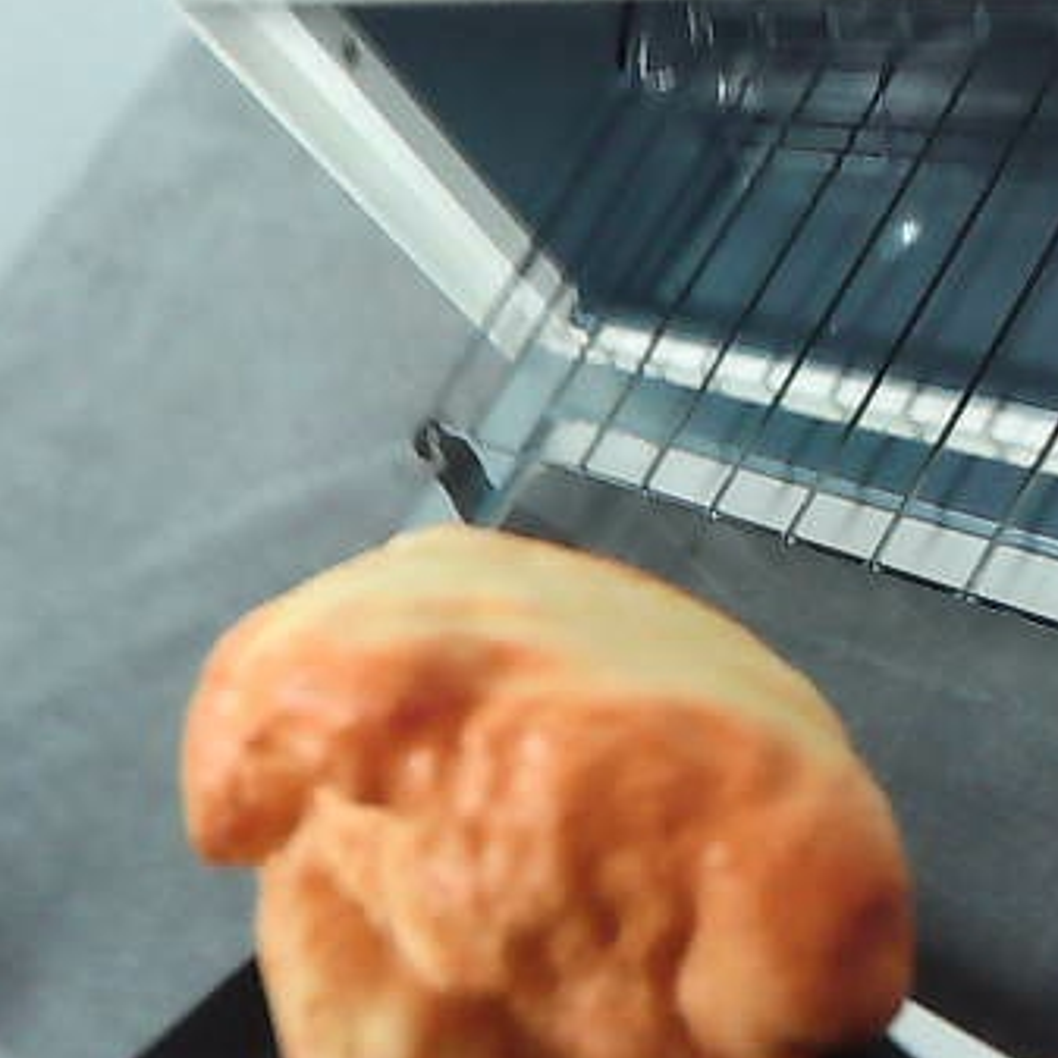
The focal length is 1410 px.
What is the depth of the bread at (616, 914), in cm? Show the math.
Real span: about 4.0 cm
Edges: (280, 1052), (891, 803)
Span in the image = sqrt((891 - 280)^2 + (1052 - 803)^2) = 660 px
Distance = focal length * real span / span in the image = 1410 * 4.0 / 660 = 8.5 cm
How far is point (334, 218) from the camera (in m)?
0.64
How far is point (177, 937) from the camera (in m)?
0.47
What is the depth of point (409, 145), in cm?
37.5
